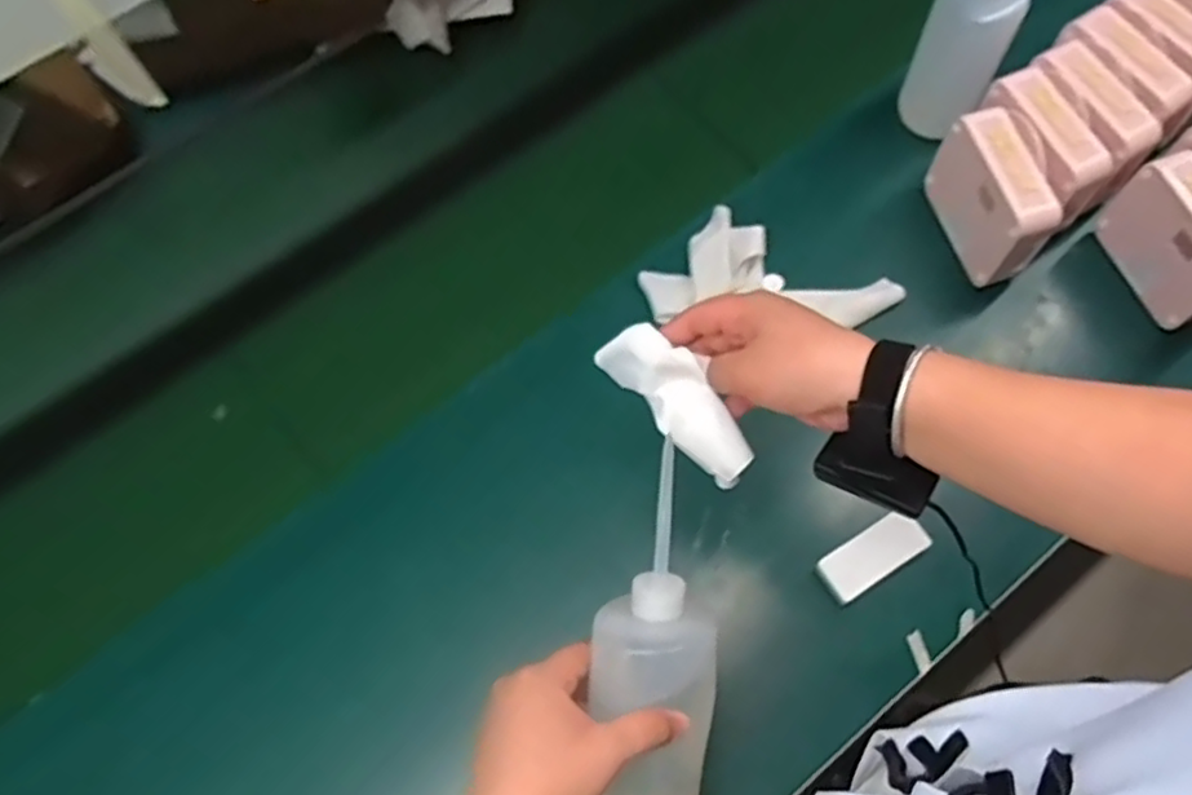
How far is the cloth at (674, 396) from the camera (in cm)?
51.3
